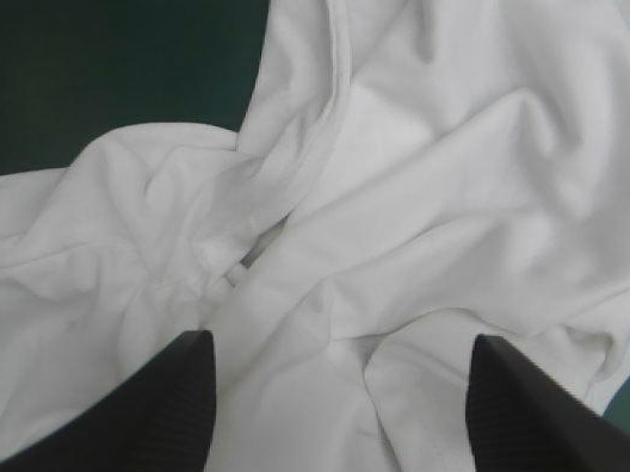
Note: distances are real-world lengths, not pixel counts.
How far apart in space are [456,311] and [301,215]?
62 millimetres

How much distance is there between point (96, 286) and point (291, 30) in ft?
0.373

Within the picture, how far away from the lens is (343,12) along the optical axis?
0.654 ft

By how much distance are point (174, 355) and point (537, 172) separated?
0.452 ft

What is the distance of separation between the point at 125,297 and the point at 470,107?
13.7 centimetres

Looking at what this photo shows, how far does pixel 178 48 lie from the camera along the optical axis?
0.213m

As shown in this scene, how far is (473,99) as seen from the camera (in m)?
0.198

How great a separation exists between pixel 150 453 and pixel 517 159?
0.501ft

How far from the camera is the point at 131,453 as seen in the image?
8.0cm

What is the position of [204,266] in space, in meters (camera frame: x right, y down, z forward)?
(-0.039, 0.011, 0.210)

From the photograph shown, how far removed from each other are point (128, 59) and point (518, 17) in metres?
0.137

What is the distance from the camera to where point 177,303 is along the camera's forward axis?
211 millimetres

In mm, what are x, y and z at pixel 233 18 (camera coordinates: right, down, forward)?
(-29, -78, 212)

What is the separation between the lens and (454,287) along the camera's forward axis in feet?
0.645

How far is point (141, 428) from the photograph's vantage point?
8.4 centimetres

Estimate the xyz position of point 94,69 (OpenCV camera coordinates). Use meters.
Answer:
(-0.079, -0.060, 0.214)

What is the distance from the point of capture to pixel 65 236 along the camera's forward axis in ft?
0.697

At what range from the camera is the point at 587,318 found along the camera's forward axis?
7.37 inches
